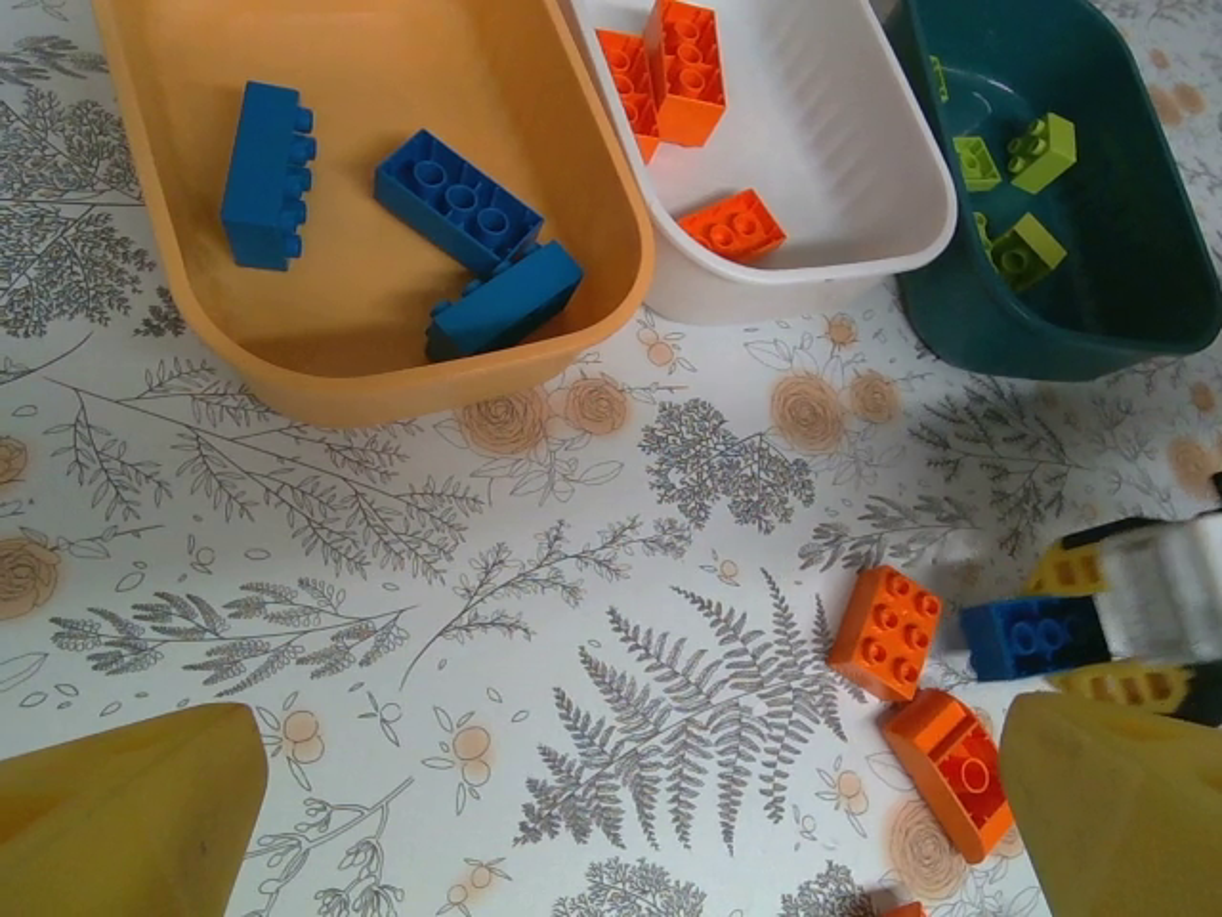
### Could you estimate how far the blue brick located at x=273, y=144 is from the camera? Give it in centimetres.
27.8

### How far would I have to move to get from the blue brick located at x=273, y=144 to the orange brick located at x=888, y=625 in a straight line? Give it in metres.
0.310

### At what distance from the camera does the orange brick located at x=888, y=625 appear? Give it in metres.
0.312

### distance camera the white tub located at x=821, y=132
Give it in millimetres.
405

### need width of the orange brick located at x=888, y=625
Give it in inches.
1.4

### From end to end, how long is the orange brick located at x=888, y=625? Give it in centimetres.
5.0

